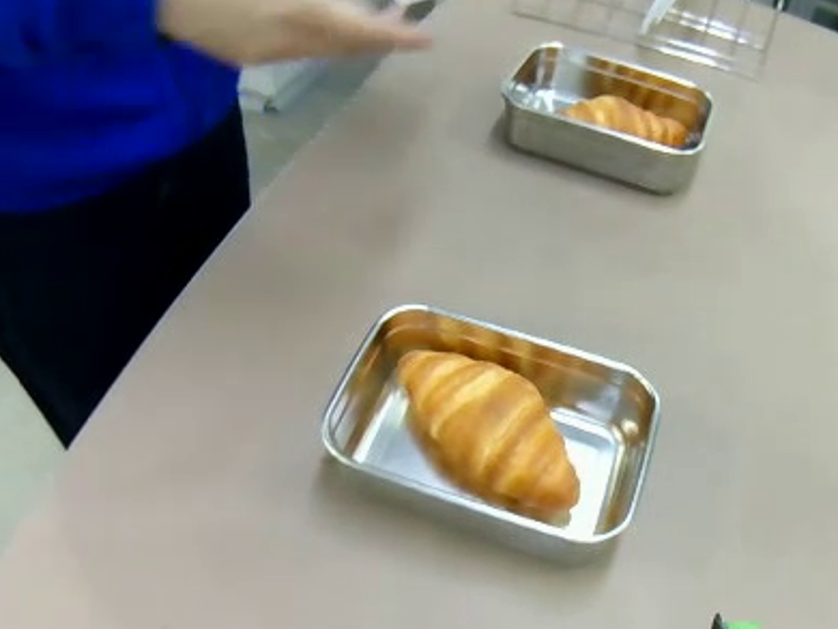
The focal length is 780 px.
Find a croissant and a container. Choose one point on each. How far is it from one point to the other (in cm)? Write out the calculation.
Croissant: at (484, 419), depth ≈ 46.8 cm
Container: at (555, 76), depth ≈ 72.1 cm
Difference across the image ≈ 35.2 cm
Depth difference = 72.1 − 46.8 = 25.3 cm
Total distance = √(difference across the image² + depth difference²) = √(35.2² + 25.3²) = 43.3 cm
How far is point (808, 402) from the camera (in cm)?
55.4
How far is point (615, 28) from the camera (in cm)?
84.0
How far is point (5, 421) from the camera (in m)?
1.490
